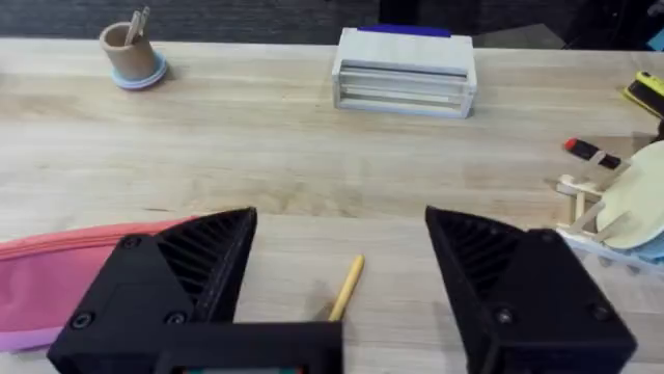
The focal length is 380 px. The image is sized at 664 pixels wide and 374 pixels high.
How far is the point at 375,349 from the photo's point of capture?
357 mm

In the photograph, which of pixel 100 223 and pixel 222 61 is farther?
pixel 222 61

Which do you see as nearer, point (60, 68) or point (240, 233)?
point (240, 233)

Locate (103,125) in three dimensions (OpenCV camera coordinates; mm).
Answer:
(-323, -79, 524)

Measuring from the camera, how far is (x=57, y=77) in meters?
0.582

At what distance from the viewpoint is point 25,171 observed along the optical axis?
48.2 centimetres

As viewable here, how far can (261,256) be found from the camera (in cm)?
41.2

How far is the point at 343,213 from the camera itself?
0.439 meters

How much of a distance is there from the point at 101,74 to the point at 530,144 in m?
0.632

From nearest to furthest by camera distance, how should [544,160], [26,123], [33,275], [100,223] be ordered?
1. [33,275]
2. [100,223]
3. [544,160]
4. [26,123]

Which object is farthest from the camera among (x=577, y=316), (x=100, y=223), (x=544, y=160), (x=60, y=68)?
(x=60, y=68)

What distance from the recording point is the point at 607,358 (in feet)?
0.325

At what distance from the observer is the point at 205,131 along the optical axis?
1.684 feet

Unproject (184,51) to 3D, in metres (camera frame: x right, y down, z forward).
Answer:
(-0.246, -0.210, 0.611)

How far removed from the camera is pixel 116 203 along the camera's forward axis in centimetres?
45.3

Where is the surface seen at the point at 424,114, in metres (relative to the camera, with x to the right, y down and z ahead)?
(0.121, -0.092, 0.523)

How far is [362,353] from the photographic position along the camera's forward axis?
0.355 meters

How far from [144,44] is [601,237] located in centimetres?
61.3

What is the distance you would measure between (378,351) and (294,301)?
94 millimetres

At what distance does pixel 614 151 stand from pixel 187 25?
1854 millimetres

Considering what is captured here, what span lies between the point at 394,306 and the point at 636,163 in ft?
0.955

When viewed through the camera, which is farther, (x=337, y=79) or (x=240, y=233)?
(x=337, y=79)

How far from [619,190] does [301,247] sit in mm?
341
